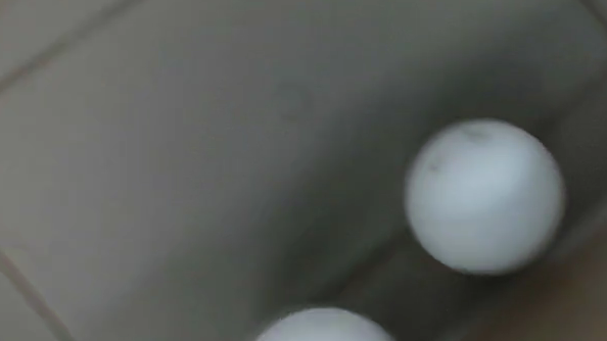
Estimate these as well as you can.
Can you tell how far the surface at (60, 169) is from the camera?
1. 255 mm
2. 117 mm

1. 255 mm

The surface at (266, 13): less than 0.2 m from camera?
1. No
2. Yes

1. No

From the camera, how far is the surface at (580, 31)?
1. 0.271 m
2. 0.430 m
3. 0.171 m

1. 0.271 m

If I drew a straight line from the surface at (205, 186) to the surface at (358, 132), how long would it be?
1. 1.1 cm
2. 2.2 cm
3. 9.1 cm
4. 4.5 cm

4. 4.5 cm

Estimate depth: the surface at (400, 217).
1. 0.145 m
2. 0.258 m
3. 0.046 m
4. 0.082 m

2. 0.258 m

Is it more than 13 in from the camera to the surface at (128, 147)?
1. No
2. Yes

1. No

